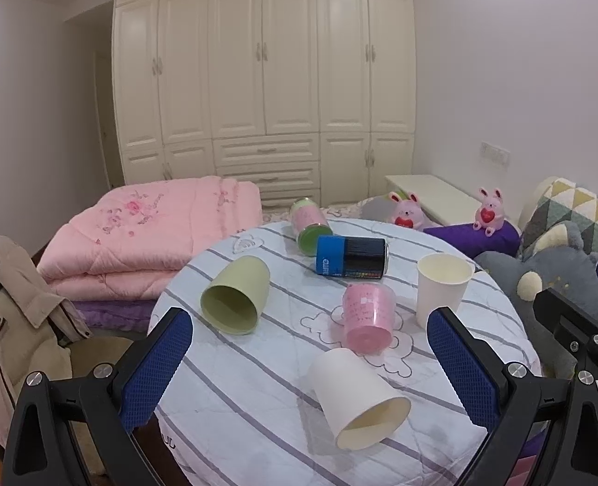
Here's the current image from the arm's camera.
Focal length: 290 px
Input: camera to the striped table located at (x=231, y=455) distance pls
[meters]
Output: Approx. 0.20 meters
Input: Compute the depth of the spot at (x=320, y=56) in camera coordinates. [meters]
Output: Approx. 1.72 meters
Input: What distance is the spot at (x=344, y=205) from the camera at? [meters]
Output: Approx. 1.97 meters
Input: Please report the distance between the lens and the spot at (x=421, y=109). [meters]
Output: Approx. 1.86 meters
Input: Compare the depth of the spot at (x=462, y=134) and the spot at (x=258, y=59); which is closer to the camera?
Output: The spot at (x=462, y=134)
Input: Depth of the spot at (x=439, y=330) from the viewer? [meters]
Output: Approx. 0.10 meters
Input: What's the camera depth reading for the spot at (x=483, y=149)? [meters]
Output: Approx. 1.28 meters
